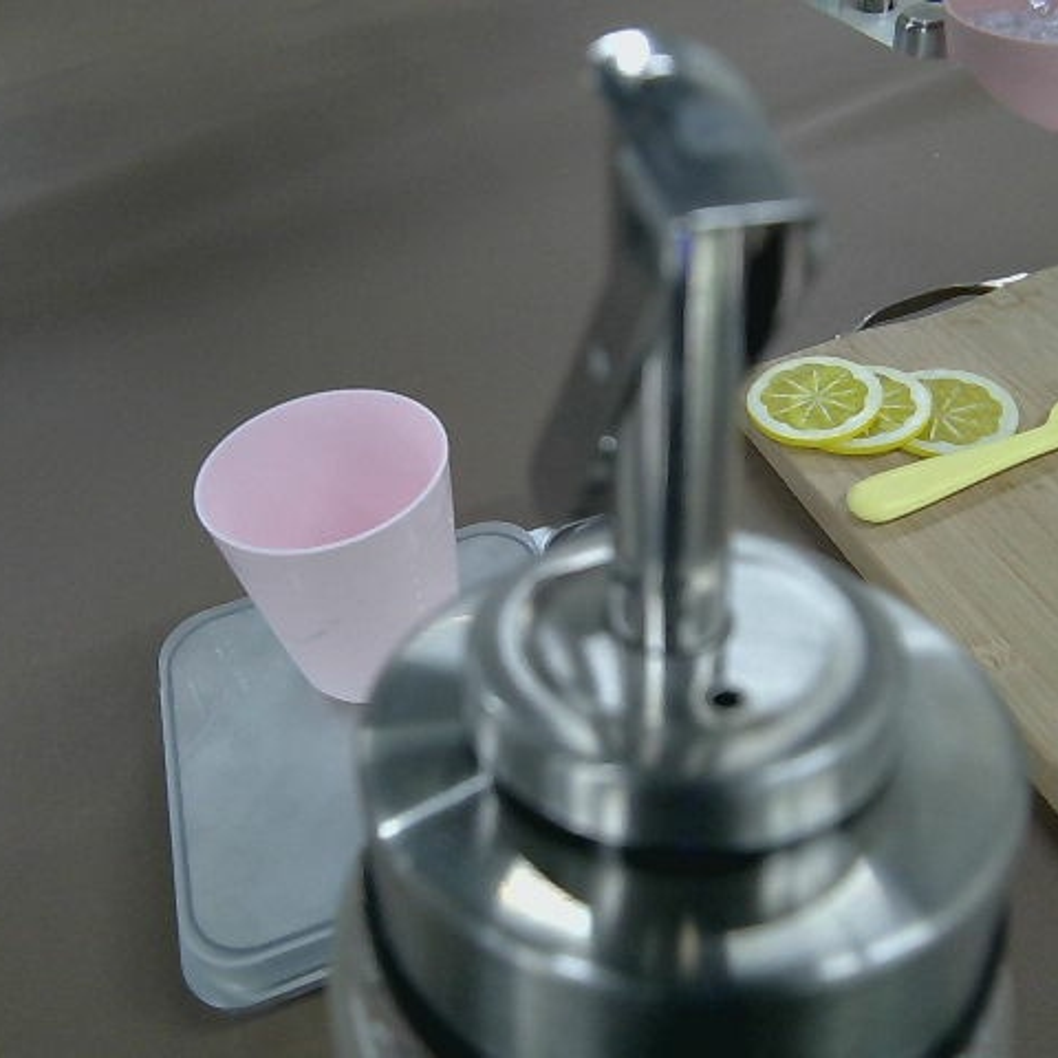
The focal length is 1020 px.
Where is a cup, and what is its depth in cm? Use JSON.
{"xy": [325, 505], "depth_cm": 35.0}
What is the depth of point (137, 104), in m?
0.863
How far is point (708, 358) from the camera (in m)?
0.100
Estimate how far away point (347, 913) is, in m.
0.135
